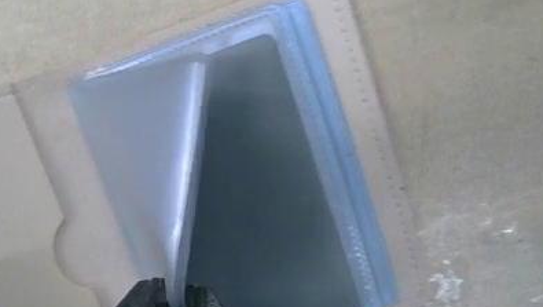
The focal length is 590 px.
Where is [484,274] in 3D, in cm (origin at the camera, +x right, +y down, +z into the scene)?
(6.7, 3.8, 19.1)

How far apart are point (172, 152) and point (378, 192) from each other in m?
0.06

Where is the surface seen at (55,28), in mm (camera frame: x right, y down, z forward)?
(-64, -37, 172)

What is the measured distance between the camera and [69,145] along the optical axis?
176mm

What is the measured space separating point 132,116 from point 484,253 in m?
0.12

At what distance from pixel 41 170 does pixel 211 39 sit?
6.5cm

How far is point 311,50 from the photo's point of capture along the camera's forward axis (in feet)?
0.58

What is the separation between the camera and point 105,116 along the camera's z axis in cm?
17.5

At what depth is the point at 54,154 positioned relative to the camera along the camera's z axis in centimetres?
17.6

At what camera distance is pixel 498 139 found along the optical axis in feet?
0.61

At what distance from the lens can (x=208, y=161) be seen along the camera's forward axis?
0.18 meters

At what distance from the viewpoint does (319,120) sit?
0.591 feet

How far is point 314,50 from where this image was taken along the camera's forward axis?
0.18 meters

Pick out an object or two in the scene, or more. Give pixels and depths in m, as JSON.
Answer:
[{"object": "dark grey credit card", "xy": [270, 208], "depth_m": 0.181}]

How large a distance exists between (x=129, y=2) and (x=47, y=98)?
0.04 meters
